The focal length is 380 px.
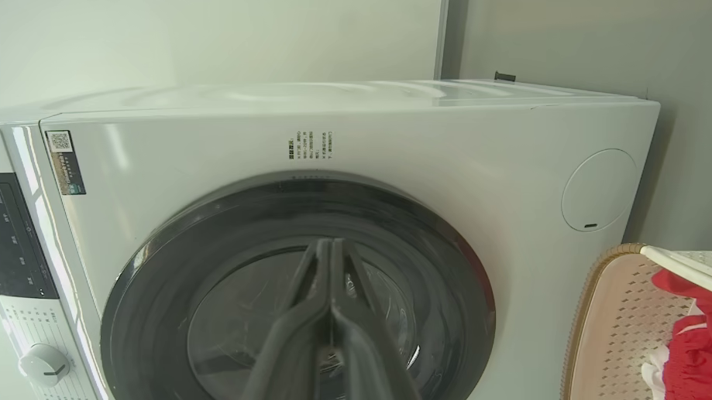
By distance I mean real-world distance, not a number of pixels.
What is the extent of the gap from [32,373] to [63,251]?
223mm

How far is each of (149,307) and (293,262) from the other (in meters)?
0.172

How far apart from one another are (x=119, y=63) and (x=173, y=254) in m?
0.710

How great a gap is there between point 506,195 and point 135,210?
1.413 ft

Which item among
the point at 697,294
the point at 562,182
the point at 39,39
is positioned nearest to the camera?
the point at 697,294

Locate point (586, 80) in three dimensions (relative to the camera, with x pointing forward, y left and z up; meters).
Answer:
(0.626, -0.362, 0.188)

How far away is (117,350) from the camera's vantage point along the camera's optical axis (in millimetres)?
424

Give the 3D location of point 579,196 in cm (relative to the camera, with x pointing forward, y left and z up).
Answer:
(48.6, -28.1, 0.5)

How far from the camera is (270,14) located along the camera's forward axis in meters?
0.927

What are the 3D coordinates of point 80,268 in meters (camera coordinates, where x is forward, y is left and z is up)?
(0.436, 0.325, -0.080)

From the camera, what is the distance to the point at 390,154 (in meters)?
0.442

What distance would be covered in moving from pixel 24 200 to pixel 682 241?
2.566 feet

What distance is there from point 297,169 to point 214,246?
0.124 meters

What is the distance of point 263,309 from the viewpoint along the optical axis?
48.3 centimetres

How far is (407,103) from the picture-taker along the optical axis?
45.2 cm

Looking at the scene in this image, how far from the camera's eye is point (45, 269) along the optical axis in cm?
45.2

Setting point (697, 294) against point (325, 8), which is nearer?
point (697, 294)

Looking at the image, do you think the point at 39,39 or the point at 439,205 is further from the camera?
the point at 39,39

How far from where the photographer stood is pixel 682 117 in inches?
18.27

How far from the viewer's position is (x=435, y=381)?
527 millimetres

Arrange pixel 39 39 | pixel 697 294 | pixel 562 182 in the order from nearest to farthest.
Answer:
pixel 697 294 < pixel 562 182 < pixel 39 39

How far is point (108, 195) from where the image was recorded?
0.412 meters

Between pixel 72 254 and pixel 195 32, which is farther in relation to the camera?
pixel 195 32
